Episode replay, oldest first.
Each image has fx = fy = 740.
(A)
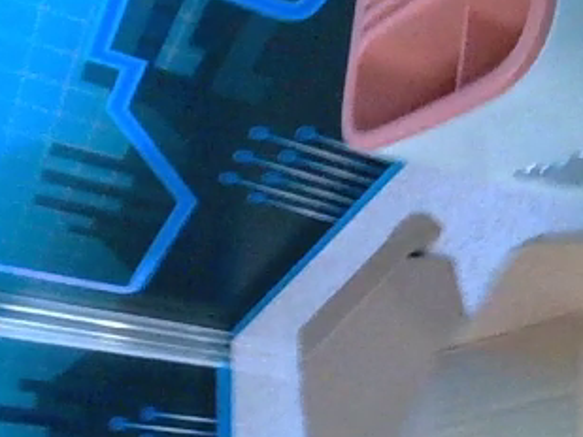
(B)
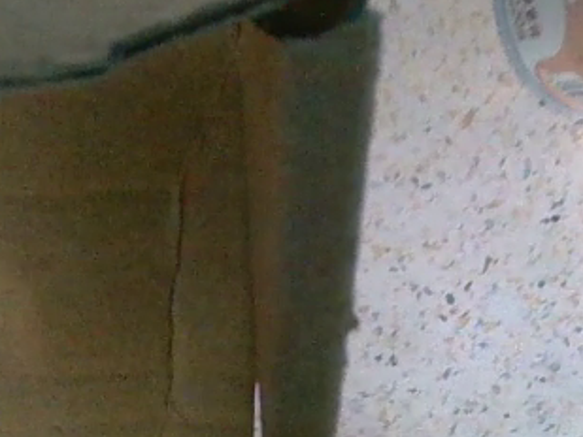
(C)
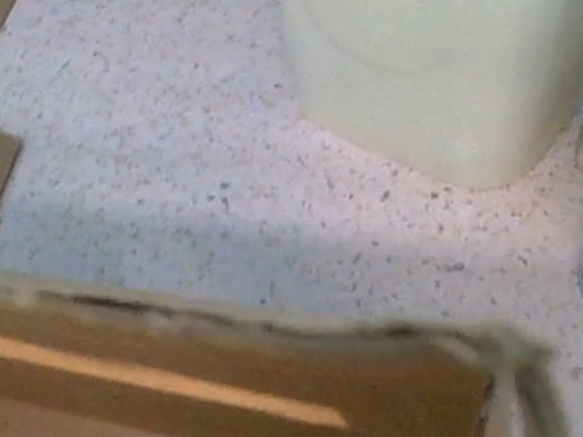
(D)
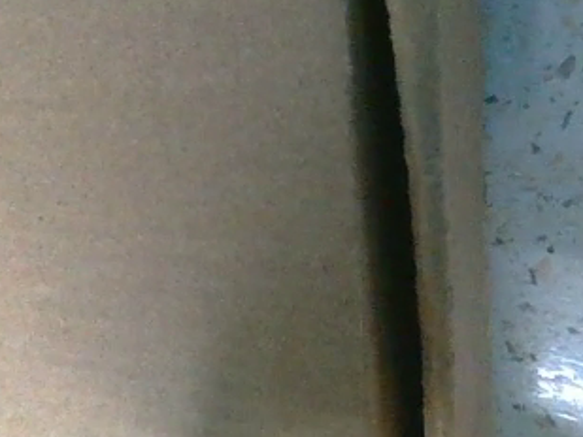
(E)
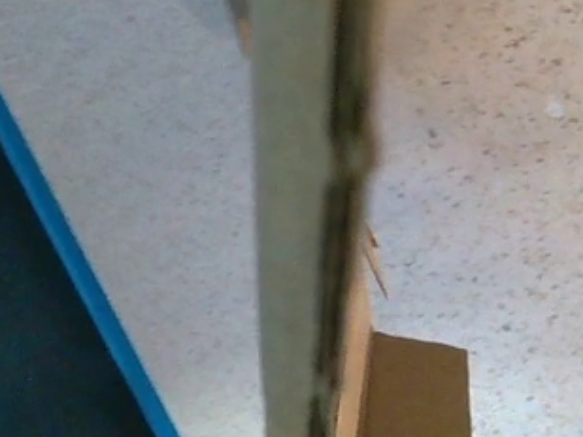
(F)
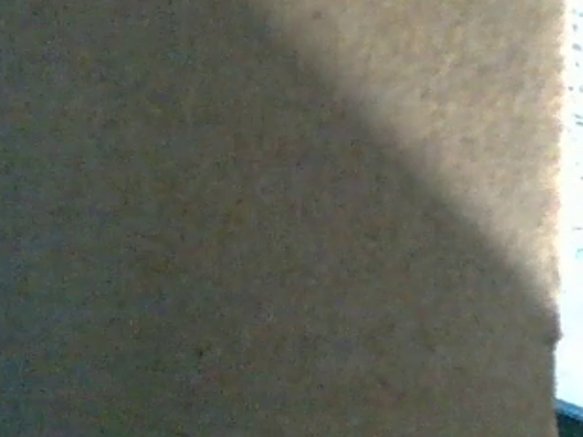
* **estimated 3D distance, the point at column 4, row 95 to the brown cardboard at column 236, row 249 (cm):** 1.9
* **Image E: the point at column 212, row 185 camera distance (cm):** 49.6
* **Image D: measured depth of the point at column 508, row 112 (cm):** 11.5
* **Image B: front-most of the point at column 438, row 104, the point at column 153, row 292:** point at column 153, row 292
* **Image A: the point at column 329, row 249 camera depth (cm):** 78.0
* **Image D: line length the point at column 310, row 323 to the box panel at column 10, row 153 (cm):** 6.6
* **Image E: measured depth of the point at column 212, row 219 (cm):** 50.9
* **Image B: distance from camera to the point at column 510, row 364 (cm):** 22.5
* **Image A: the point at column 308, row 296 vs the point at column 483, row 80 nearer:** point at column 483, row 80
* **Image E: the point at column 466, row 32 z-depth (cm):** 33.1
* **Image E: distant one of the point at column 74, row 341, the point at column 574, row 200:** point at column 74, row 341
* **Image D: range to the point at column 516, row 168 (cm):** 11.8
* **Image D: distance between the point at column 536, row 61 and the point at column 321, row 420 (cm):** 6.5
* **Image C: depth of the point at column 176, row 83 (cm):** 38.5
